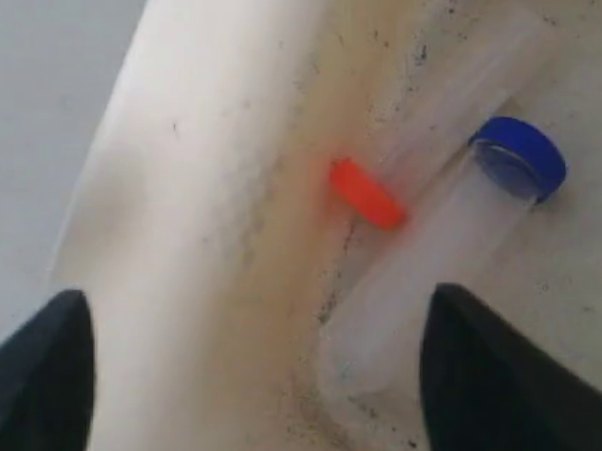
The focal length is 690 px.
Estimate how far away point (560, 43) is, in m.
0.283
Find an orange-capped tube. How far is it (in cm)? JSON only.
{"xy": [365, 194], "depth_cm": 29.2}
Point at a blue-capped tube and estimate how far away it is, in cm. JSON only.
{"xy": [520, 156], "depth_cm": 26.3}
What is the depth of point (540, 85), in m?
0.282
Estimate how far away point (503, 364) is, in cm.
9.0
